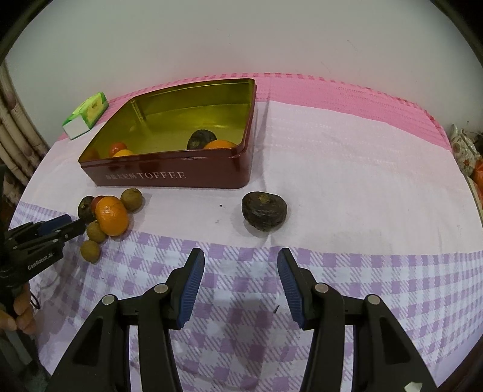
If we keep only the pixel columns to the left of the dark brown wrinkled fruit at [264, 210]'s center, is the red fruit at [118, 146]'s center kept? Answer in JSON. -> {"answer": "yes"}
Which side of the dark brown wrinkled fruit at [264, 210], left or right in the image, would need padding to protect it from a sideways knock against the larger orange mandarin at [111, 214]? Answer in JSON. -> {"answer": "left"}
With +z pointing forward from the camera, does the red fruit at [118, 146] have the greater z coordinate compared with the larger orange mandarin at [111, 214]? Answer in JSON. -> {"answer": "yes"}
